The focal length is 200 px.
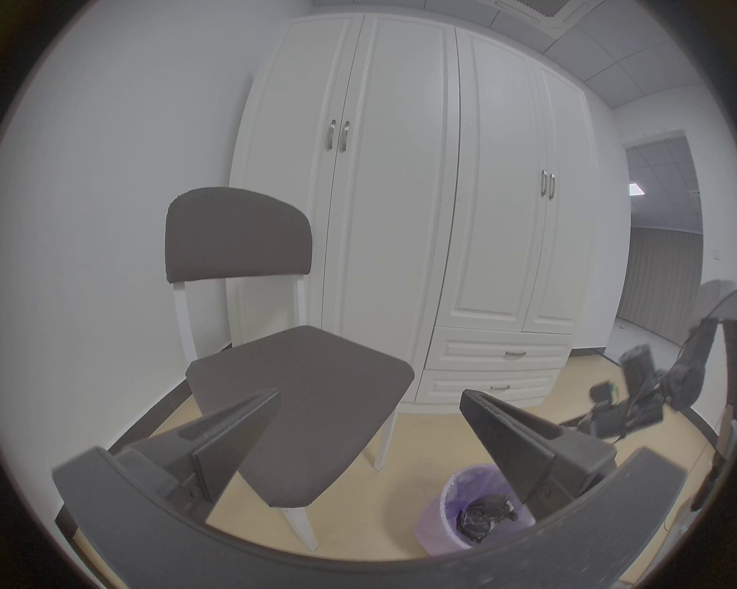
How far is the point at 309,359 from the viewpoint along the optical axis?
41.8 cm

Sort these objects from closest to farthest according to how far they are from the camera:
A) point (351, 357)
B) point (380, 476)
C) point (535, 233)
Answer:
point (351, 357) → point (380, 476) → point (535, 233)

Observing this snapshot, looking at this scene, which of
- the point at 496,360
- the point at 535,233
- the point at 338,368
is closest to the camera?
the point at 338,368

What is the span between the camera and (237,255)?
1.288ft

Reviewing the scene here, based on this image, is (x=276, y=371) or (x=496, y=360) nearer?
(x=276, y=371)

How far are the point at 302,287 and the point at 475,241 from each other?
1.940 ft

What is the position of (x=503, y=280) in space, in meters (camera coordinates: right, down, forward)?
(0.499, -0.055, 0.641)

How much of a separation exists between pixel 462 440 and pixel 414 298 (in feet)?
2.056

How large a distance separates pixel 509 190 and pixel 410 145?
38.1 centimetres

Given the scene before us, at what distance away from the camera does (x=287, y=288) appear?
2.164 ft

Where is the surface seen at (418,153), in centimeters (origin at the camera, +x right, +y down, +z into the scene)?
(16.5, -45.8, 54.7)

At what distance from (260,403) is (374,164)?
676 millimetres

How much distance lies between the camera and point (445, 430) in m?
0.710

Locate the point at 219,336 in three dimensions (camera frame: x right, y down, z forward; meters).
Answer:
(-0.797, 0.222, 0.907)

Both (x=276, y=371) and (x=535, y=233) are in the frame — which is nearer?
(x=276, y=371)

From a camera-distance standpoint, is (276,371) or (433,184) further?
(433,184)

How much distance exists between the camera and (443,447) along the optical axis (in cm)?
62.5

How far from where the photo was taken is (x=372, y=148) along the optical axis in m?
0.548

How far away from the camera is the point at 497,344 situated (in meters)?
0.694

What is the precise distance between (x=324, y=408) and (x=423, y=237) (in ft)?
1.807

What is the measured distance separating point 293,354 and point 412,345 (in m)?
0.440

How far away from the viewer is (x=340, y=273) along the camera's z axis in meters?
0.650

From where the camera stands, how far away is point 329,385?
0.343 meters
